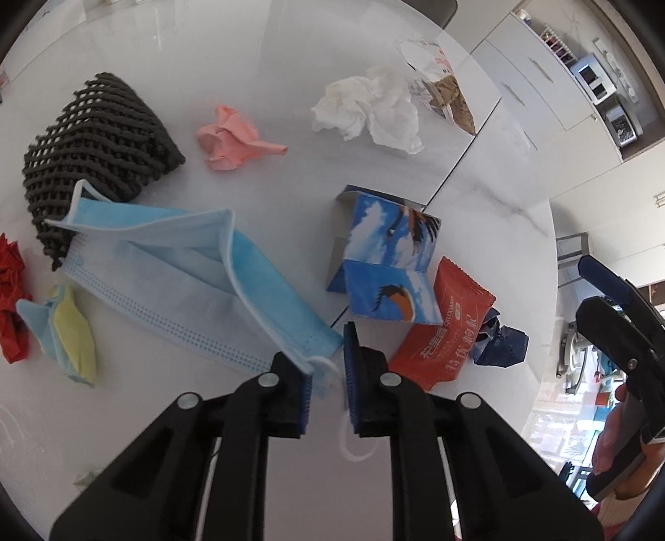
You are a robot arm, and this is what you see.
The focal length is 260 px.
Could you estimate how much farther point column 251, row 115 is from the camera than point column 304, row 474, in mm?
36 millimetres.
Could you estimate how far point column 534, row 318 is from the camera, in mm?
It's 208 millimetres away.
point column 491, row 394 further than 300 millimetres from cam
no
Would you say point column 428, row 307 or point column 382, row 359 is farther from the camera?
Point column 428, row 307, by depth.
does point column 449, row 349 sit further than 300 millimetres away from the lens
no
Distance from point column 304, row 474 to point column 428, row 307, in mm?
It comes to 121 millimetres.
